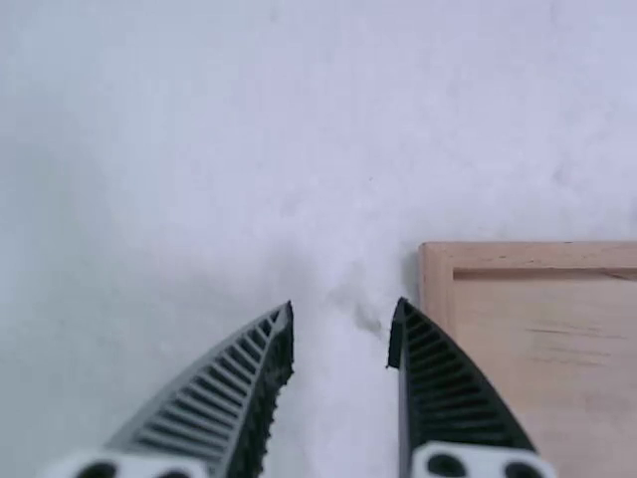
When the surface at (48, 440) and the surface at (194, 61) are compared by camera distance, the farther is the surface at (194, 61).
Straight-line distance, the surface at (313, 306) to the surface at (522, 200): 8.7 centimetres.
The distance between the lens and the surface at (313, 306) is 15.8 centimetres.
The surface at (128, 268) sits 16.3 centimetres from the camera.
